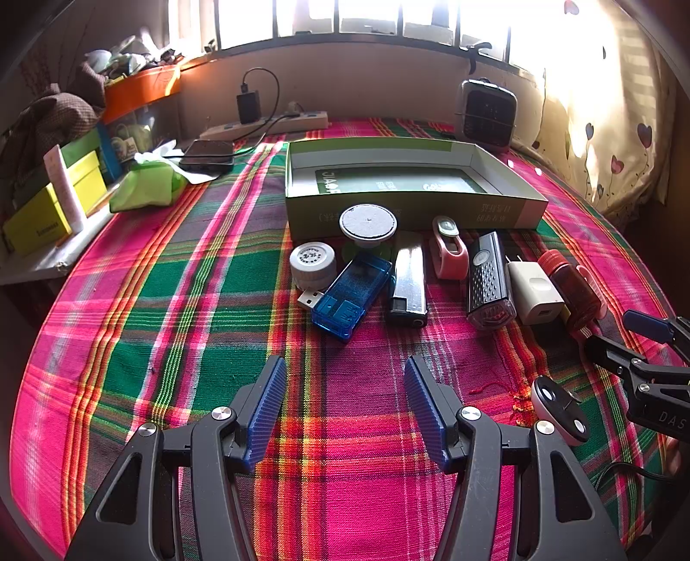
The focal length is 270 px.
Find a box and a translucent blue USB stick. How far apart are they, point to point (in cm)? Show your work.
Box: pixel (422, 180), depth: about 26.4 cm
Translucent blue USB stick: pixel (350, 294), depth: about 13.8 cm
Offset across the image: about 15.0 cm
Depth offset = 26.4 - 13.8 = 12.6 cm
Straight-line distance = sqrt(offset across the image^2 + depth offset^2) = sqrt(15.0^2 + 12.6^2) = 19.6 cm
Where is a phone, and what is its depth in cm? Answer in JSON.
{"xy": [209, 164], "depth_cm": 27.7}
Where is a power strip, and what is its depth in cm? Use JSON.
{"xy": [317, 119], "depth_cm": 42.0}
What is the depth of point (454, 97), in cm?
47.2
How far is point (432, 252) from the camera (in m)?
0.17
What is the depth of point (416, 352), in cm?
13.2
